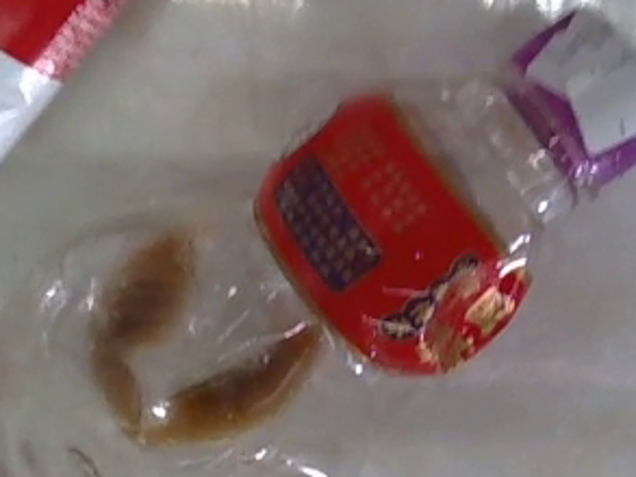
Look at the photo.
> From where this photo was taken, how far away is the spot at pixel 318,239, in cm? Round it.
It's about 15 centimeters away.
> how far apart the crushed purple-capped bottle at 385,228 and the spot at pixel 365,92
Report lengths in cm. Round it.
~5 centimeters
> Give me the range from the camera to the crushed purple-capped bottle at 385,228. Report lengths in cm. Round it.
Approximately 15 centimeters.
